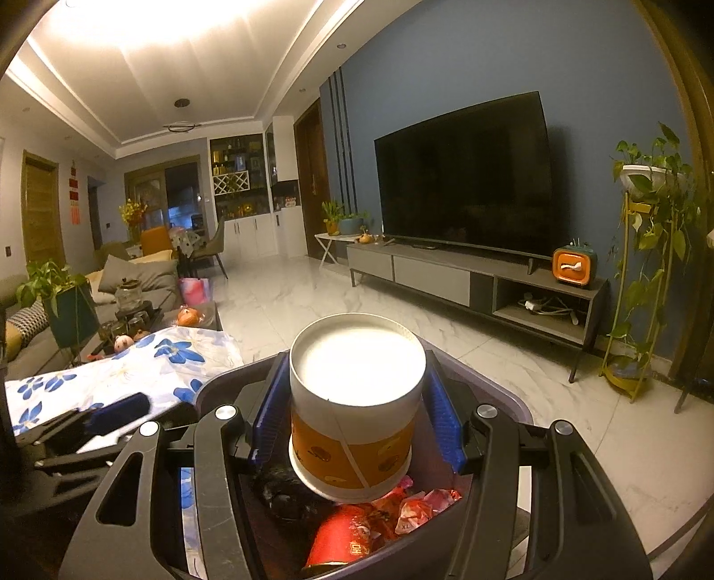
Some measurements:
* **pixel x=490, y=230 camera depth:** 1.4 meters
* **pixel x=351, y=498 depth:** 0.1 meters
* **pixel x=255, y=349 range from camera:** 1.6 meters
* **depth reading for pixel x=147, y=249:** 2.5 meters
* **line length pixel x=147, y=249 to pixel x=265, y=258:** 2.3 meters
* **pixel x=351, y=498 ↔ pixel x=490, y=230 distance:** 1.6 meters
